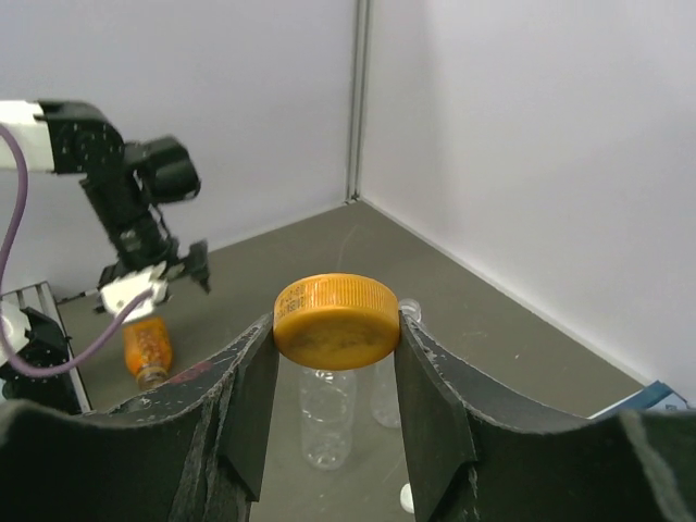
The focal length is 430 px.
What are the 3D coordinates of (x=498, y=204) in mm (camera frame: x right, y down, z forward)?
(292, -116, 825)

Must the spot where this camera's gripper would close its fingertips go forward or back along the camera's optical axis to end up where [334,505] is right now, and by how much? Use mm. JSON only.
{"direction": "forward", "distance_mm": 360}

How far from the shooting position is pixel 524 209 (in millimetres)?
782

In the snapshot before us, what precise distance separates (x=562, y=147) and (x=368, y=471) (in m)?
0.578

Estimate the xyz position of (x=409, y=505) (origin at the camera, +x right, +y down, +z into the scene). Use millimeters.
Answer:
(74, 289, 509)

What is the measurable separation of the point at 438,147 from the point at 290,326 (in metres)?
0.840

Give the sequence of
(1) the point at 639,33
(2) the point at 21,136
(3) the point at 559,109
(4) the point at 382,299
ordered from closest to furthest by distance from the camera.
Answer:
(4) the point at 382,299, (2) the point at 21,136, (1) the point at 639,33, (3) the point at 559,109

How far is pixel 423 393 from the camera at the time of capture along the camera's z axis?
0.312 feet

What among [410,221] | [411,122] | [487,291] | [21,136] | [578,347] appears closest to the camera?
[21,136]

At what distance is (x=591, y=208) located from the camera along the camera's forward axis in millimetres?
686

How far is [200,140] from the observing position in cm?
84.6

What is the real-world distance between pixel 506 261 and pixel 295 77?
0.582m

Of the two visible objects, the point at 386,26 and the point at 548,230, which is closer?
the point at 548,230

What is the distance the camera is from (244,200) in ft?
3.214

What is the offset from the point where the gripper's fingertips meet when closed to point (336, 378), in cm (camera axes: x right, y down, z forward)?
(-0.8, 9.9, 29.6)

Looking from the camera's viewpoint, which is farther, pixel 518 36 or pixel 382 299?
pixel 518 36

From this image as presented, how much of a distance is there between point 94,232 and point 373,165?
64.2 cm

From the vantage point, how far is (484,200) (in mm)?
849

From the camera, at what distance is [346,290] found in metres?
0.121

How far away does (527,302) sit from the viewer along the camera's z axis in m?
0.827

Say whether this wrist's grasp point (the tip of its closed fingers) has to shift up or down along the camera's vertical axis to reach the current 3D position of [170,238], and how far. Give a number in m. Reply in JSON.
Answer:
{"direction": "up", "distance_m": 0.053}

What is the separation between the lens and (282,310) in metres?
0.128

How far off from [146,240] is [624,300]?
2.373 ft

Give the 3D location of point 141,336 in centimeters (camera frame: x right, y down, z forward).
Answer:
(-30.3, 10.6, 62.4)

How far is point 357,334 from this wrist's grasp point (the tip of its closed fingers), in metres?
0.024

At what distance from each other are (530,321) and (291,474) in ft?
1.653

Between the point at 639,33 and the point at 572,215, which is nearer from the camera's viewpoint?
the point at 639,33
